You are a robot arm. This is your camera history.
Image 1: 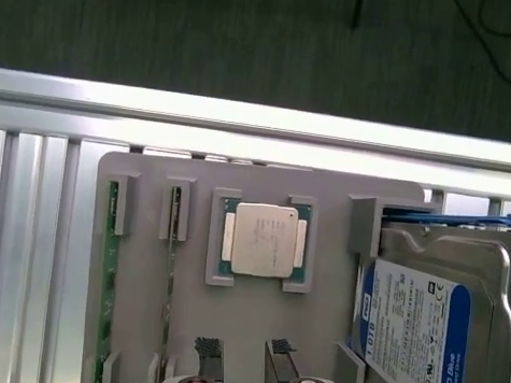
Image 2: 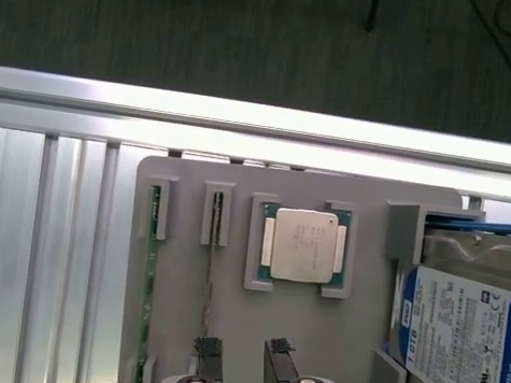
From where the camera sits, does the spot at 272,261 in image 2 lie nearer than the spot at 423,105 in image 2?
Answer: yes
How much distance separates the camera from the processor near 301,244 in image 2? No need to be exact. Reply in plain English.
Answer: It's about 254mm away.
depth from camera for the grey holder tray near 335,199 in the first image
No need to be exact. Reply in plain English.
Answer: Depth: 274mm.
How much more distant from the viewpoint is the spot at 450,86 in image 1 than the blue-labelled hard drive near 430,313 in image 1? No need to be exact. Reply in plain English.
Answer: 1011mm more distance.
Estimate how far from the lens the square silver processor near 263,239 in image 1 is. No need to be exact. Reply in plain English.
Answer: About 253mm from the camera.
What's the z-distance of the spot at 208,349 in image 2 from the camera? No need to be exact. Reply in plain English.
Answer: The depth is 134mm.
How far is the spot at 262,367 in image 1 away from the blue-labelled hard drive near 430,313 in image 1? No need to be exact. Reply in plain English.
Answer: Approximately 124mm.
